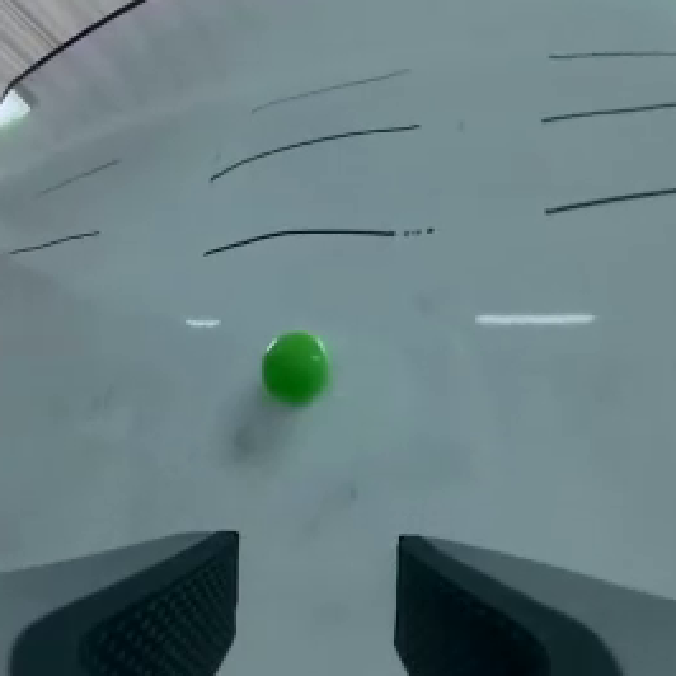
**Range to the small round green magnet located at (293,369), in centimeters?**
About 14.0 centimeters.

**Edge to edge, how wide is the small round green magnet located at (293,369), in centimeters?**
About 2.5 centimeters.

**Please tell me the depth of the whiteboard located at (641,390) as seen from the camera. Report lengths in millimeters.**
About 106 millimeters.

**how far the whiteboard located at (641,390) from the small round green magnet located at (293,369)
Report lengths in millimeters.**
About 123 millimeters.

